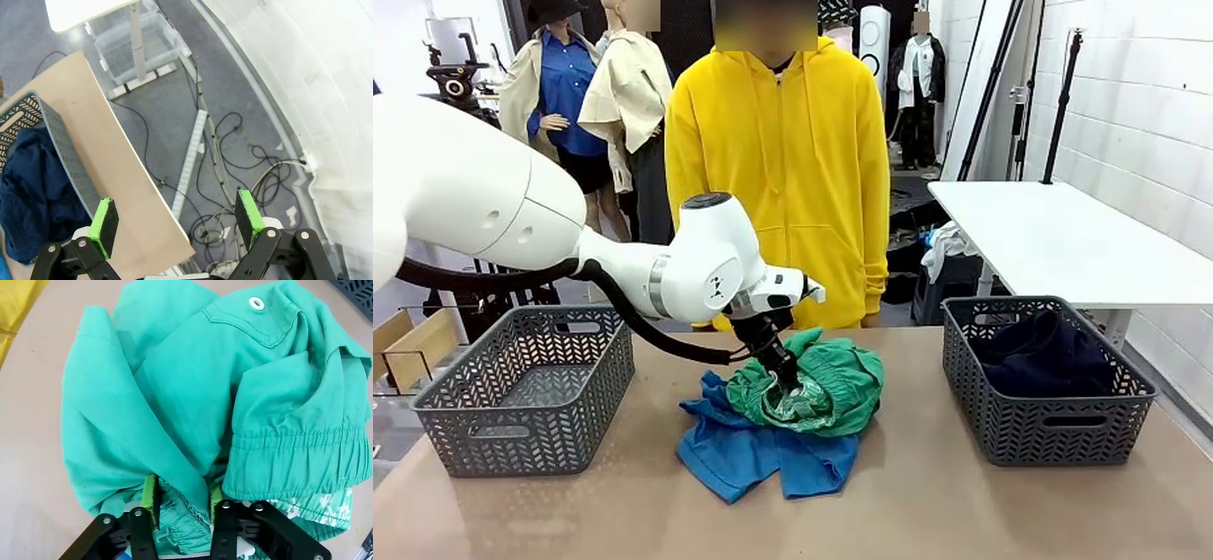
Operator: Estimate depth: point <264, 13>. I need it in m. Just the number.
Robot: 1.04
Operator: What's the camera depth reading for the navy garment @ <29, 193>, in m? Just the number.
Robot: 0.30
Operator: Does the camera see point <312, 31> from a shorter distance than point <175, 165>?
Robot: yep
Operator: Can you tell how far the floor @ <233, 146> is from the camera, in m? Just the number.
Robot: 1.41
Operator: Give me the range from the camera to point <191, 224>. I need it in m. Just the number.
Robot: 1.32
Operator: Can you tell how far point <281, 171> is from the camera, in m? Just the number.
Robot: 1.43
